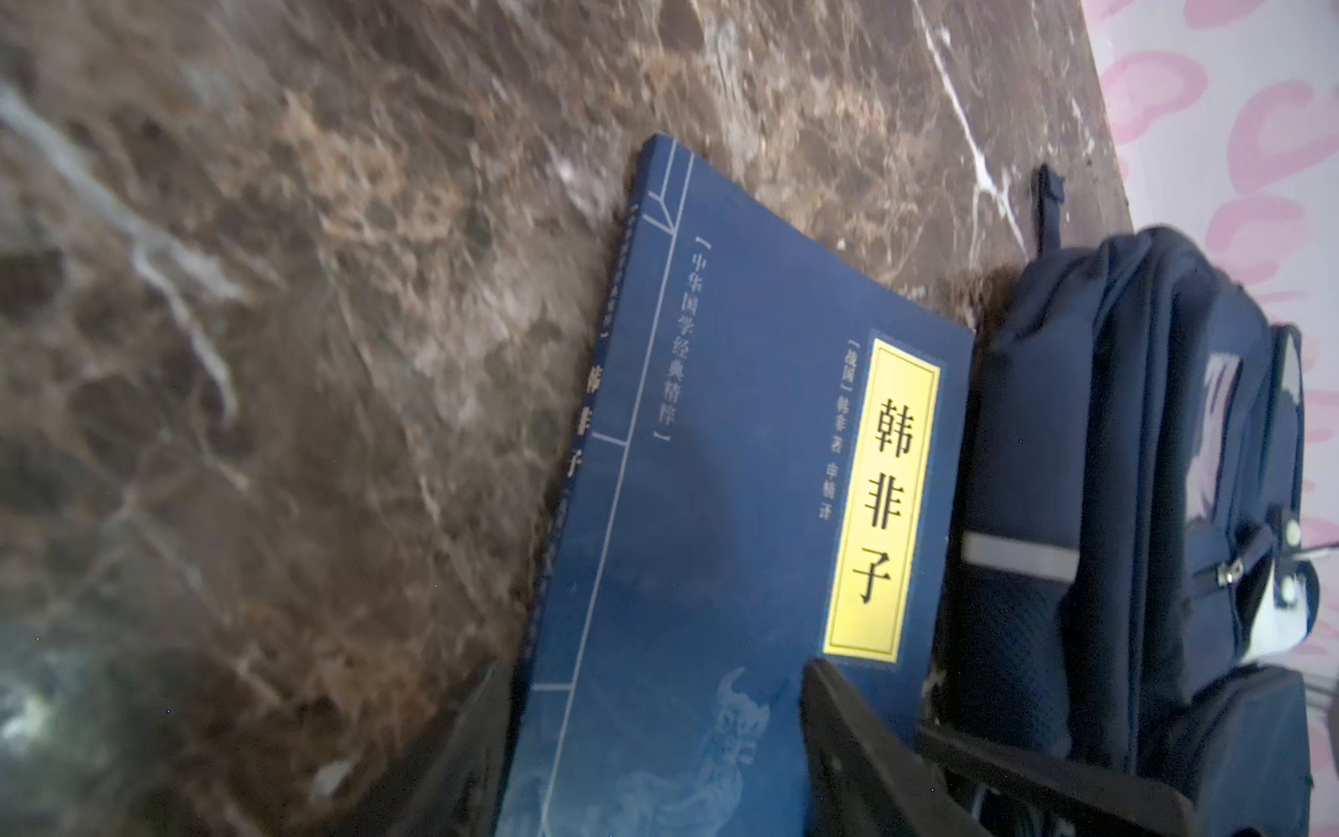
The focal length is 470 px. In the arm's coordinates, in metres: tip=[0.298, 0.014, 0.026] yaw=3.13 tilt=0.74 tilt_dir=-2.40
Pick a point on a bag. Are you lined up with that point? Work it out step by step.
Bag: at (1137, 577)
Going straight down, the gripper lands at: (617, 663)
Error right in the image ≈ 0.215 m
Error up in the image ≈ -0.009 m (measured in the arm's xy plane; from this camera angle, the point appears above the landing spot)
Image right, in the arm's axes = (cos(yaw), sin(yaw)) = (cos(3.13), sin(3.13)) = (-1.000, 0.012)
Image up, in the arm's axes = (-sin(yaw), cos(yaw)) = (-0.012, -1.000)
Move = error right * image right + error up * image up = 0.215 * (-1.000, 0.012) + (-0.009) * (-0.012, -1.000) = (-0.215, 0.012) m
Goal = tip + move = (0.298, 0.014) + (-0.215, 0.012) = (0.083, 0.026) m
Distance to move = sqrt((-0.215)^2 + 0.012^2) = 0.215 m
Lined up (within 0.02 m)? 0.215 >= 0.02, so no
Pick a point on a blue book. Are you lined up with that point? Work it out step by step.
Blue book: at (750, 515)
Going straight down, the gripper lands at: (617, 663)
Error right in the image ≈ 0.039 m
Error up in the image ≈ 0.027 m
Image right, in the arm's axes = (cos(yaw), sin(yaw)) = (cos(3.13), sin(3.13)) = (-1.000, 0.012)
Image up, in the arm's axes = (-sin(yaw), cos(yaw)) = (-0.012, -1.000)
Move = error right * image right + error up * image up = 0.039 * (-1.000, 0.012) + 0.027 * (-0.012, -1.000) = (-0.039, -0.027) m
Goal = tip + move = (0.298, 0.014) + (-0.039, -0.027) = (0.259, -0.013) m
Distance to move = sqrt((-0.039)^2 + (-0.027)^2) = 0.047 m
Lined up (within 0.02 m)? 0.047 >= 0.02, so no
